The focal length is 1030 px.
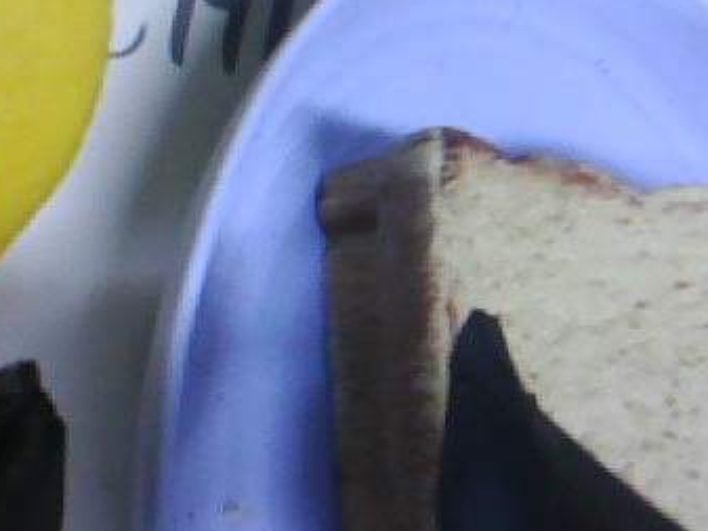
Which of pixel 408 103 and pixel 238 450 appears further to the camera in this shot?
pixel 408 103

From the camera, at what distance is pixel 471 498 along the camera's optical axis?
0.114m

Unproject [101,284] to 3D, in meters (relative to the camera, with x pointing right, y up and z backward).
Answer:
(-0.041, -0.003, -0.165)

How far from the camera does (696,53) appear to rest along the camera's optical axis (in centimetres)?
25.2

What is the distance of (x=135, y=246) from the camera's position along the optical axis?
0.556 ft

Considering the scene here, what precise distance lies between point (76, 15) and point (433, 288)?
6.9 centimetres

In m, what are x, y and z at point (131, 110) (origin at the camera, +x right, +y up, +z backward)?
(-0.038, 0.027, -0.173)

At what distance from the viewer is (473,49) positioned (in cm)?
22.1

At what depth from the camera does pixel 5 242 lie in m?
0.118

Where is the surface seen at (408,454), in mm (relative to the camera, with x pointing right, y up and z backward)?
(8, -28, -155)

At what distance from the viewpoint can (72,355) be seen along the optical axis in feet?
0.522

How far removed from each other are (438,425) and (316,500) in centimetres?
3.7

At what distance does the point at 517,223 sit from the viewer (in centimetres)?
16.5

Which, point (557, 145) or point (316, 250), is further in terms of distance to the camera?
point (557, 145)

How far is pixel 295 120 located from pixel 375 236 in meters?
0.031

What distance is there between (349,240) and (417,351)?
28 millimetres

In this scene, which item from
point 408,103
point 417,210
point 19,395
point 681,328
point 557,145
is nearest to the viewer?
point 19,395

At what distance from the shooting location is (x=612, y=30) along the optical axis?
243 millimetres

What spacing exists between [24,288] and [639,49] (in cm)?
16.0

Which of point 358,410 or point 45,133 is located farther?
point 358,410

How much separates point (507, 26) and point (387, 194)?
7.7 cm

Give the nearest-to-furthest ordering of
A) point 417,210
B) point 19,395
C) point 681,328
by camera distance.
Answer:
point 19,395
point 417,210
point 681,328

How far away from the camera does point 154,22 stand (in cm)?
17.8
